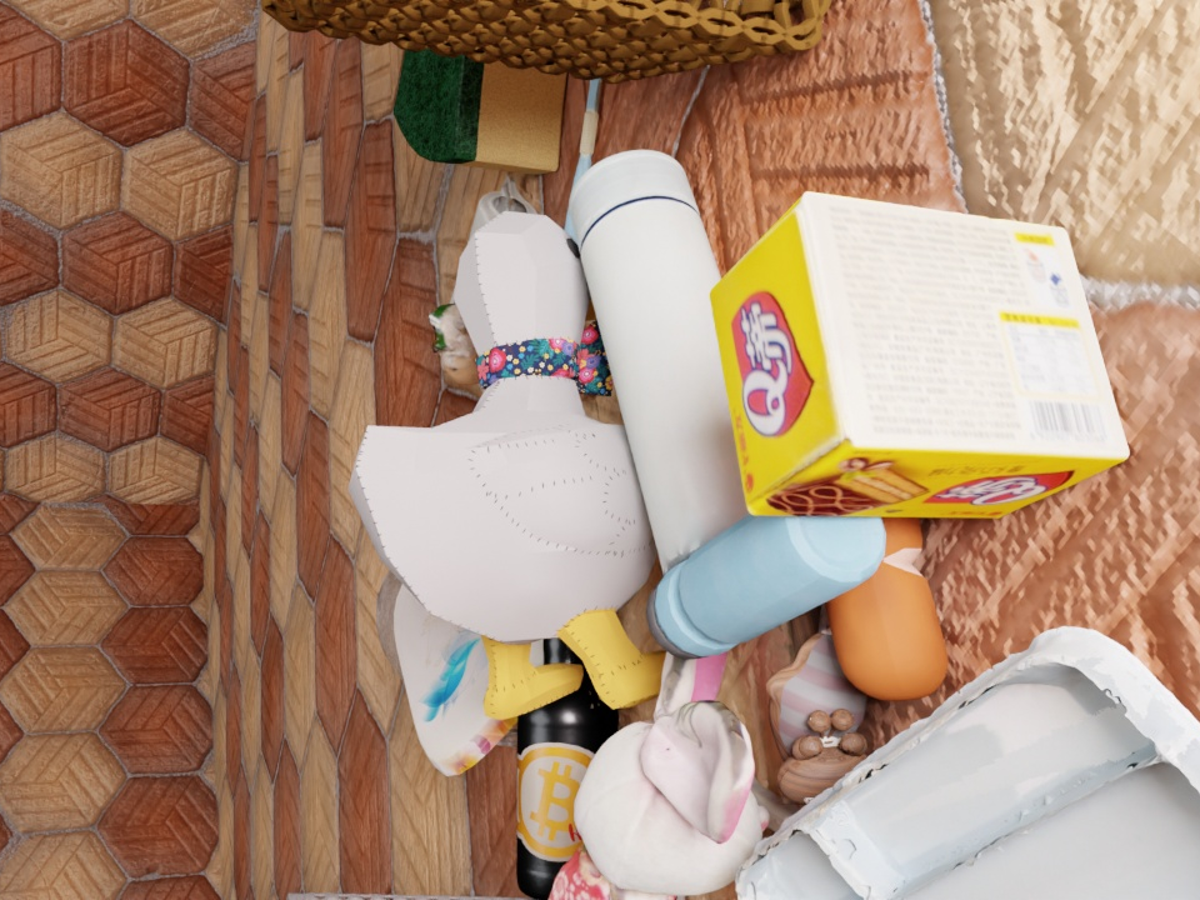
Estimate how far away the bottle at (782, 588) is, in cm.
43.3
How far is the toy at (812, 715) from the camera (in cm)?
46.2
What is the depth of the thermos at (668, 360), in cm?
55.4
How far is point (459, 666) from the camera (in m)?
0.875
